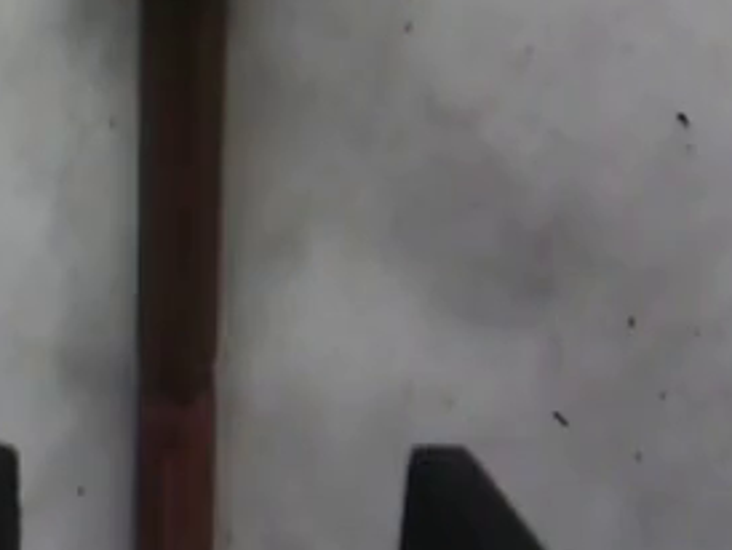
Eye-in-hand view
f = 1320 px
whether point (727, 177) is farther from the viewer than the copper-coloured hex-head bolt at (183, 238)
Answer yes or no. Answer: Yes.
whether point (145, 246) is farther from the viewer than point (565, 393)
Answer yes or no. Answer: No.
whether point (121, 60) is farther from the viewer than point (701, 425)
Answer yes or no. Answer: No.
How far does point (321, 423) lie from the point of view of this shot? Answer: 15.9 centimeters.
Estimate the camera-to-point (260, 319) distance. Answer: 15.3 centimeters.
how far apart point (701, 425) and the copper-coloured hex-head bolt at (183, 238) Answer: 7.5 centimeters.
